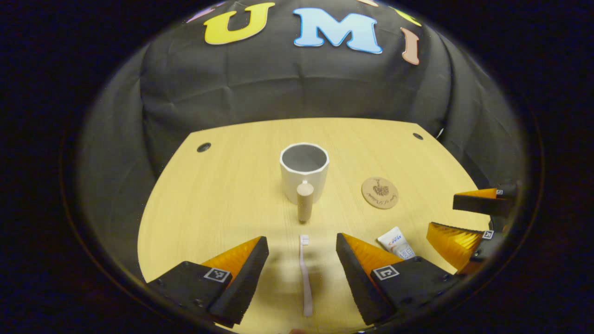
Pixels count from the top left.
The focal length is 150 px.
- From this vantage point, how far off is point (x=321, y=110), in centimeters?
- 59.3 centimeters.
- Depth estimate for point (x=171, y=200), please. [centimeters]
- Approximately 29.3 centimeters.
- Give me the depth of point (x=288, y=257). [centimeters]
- Somewhere near 21.6 centimeters.
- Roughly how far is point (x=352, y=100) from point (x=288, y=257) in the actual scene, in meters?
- It's about 0.681 meters.
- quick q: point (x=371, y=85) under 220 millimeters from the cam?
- Nope.
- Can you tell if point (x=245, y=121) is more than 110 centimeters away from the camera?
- Nope.
